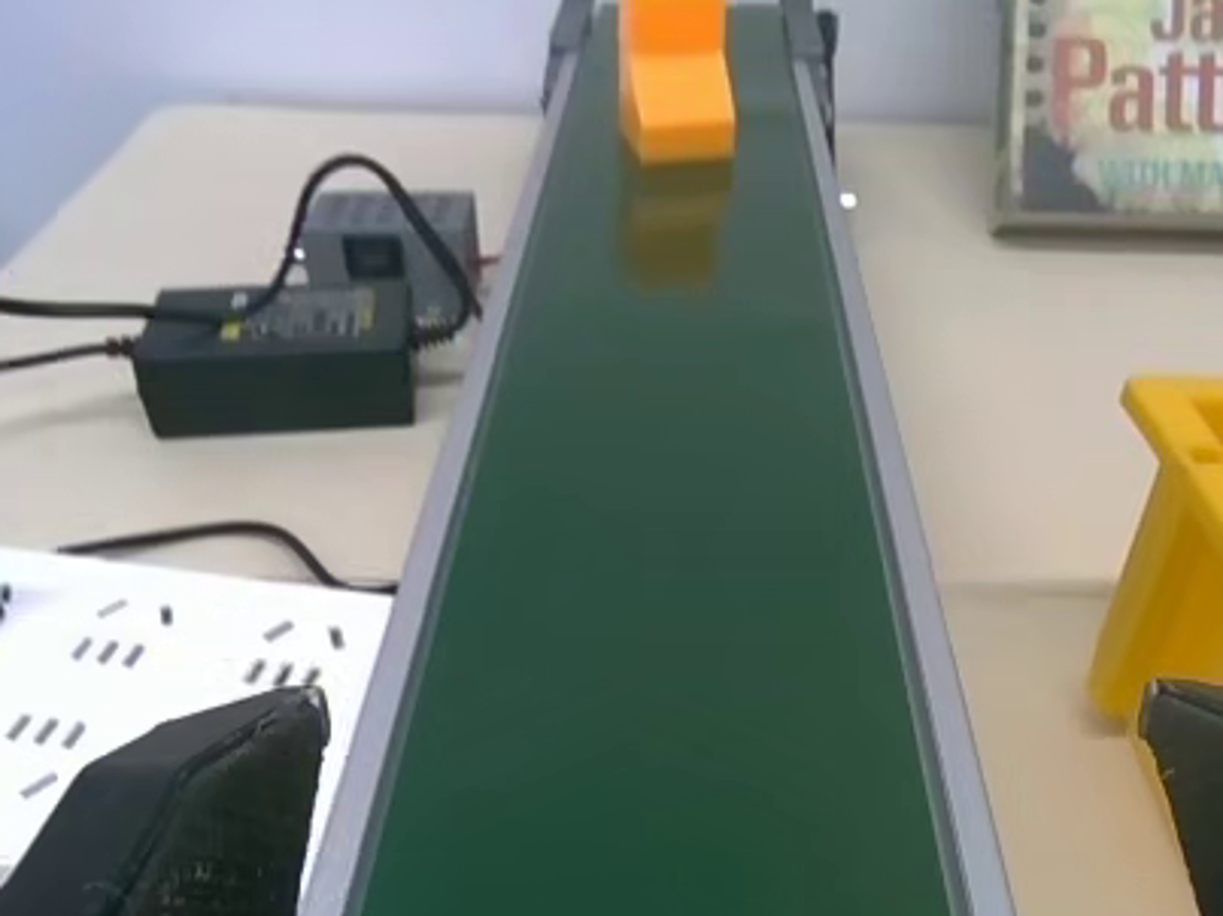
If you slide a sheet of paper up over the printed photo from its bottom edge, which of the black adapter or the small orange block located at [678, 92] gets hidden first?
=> the black adapter
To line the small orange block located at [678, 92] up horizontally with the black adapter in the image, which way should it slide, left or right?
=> left
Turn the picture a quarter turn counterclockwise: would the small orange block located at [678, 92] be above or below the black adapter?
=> above
